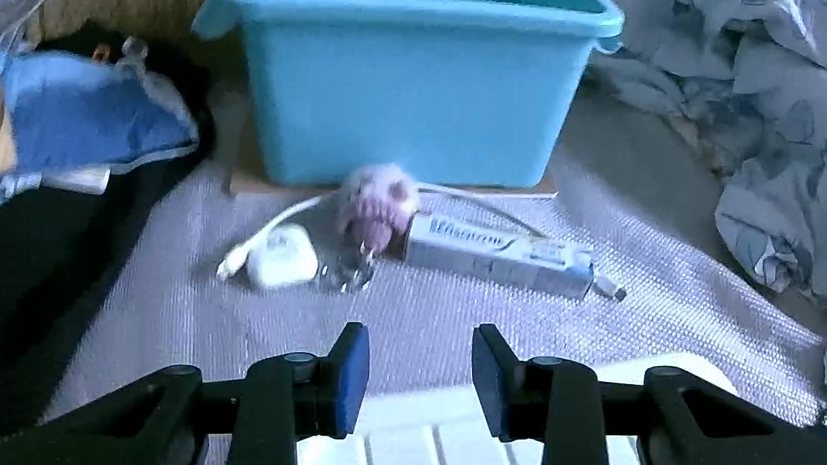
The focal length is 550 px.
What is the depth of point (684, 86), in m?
0.47
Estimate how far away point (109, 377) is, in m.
0.26
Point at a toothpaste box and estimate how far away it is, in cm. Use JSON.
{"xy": [548, 266], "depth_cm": 33.2}
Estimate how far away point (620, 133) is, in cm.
50.0
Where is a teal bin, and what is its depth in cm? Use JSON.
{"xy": [439, 55], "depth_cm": 32.9}
